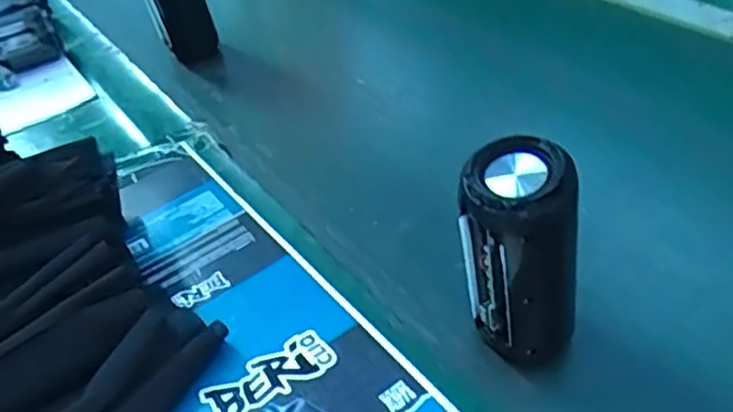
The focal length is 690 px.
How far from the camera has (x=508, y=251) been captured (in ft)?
1.194

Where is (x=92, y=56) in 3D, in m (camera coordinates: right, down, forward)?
(-0.321, -0.175, 0.803)

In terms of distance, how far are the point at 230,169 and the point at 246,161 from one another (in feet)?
0.177

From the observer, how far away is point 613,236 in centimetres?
51.4

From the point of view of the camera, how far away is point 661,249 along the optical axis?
50.4 cm

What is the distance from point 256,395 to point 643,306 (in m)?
0.264

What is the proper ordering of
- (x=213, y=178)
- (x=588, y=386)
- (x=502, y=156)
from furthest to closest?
(x=213, y=178), (x=588, y=386), (x=502, y=156)

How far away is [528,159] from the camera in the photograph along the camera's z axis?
0.370m

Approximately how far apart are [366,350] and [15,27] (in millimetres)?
551

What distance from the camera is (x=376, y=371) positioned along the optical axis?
430mm

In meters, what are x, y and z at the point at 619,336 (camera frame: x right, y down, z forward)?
(0.164, 0.084, 0.443)

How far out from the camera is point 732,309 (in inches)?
18.10

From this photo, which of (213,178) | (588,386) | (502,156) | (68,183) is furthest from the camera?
(213,178)

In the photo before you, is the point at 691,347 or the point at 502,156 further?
the point at 691,347

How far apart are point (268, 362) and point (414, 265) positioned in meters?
0.133

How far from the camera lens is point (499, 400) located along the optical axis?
42.8 centimetres

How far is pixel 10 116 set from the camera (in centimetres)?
79.0

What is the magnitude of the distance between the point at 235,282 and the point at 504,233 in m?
0.236

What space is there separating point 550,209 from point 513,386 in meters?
0.139

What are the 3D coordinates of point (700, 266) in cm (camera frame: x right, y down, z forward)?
(23.9, 4.4, 49.1)

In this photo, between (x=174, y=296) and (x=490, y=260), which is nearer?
(x=490, y=260)

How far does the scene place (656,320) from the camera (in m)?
0.453
